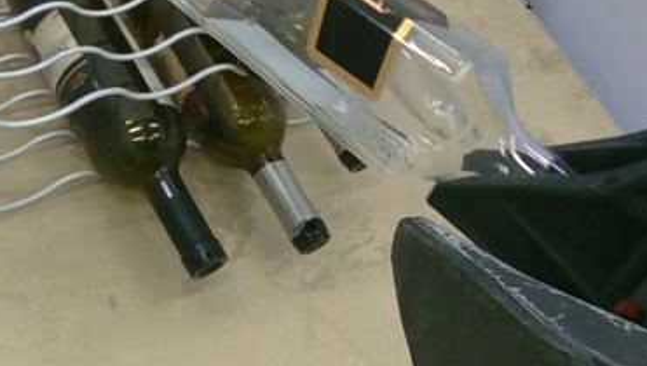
Input: Camera-wise, the spot at column 646, row 316 or the spot at column 9, row 93, which is closer?
[1] the spot at column 646, row 316
[2] the spot at column 9, row 93
Output: [1]
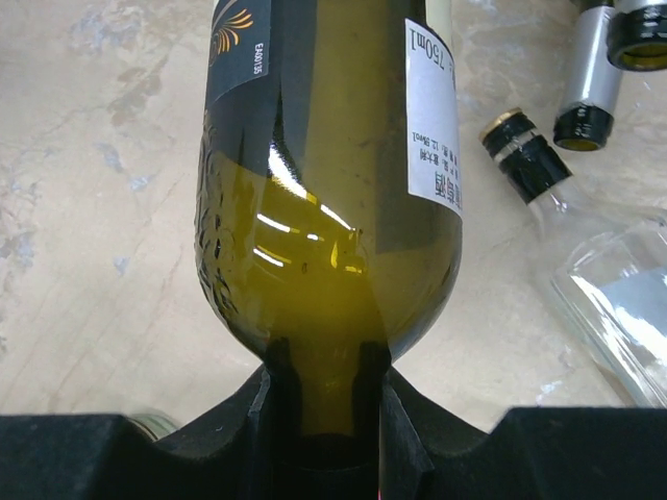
Input: Camera-wise, the spot at column 168, row 407 or the spot at column 64, row 20, which is closer?
[1] the spot at column 64, row 20
[2] the spot at column 168, row 407
Output: [2]
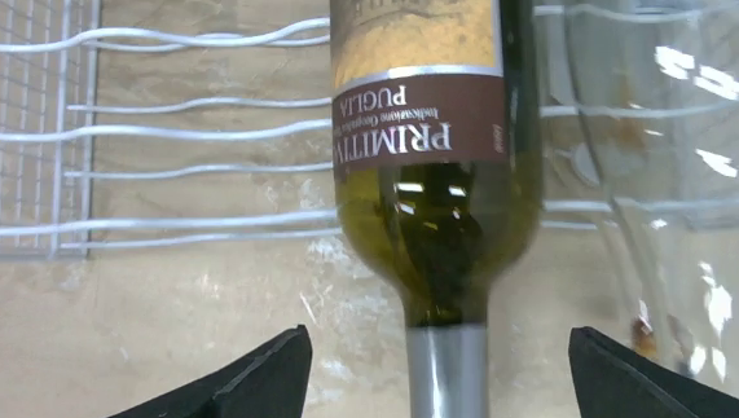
Input: Camera-wise, the spot at column 82, row 192 or the spot at column 488, row 256, which is closer?
[1] the spot at column 82, row 192
[2] the spot at column 488, row 256
Output: [2]
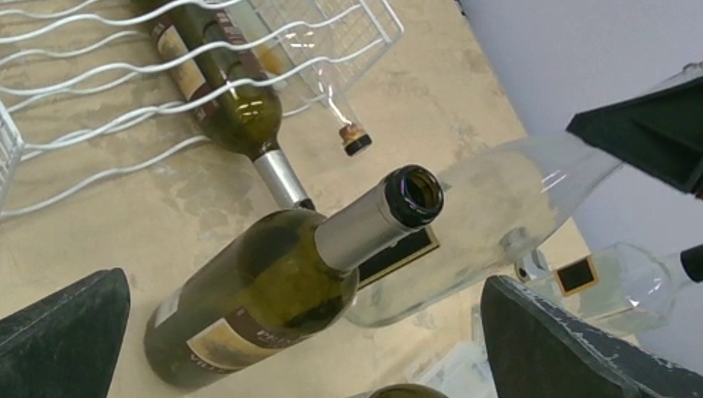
Input: Camera-wise, the spot at column 496, row 36 or the spot at column 566, row 132, which is closer?
[1] the spot at column 496, row 36
[2] the spot at column 566, row 132
Output: [2]
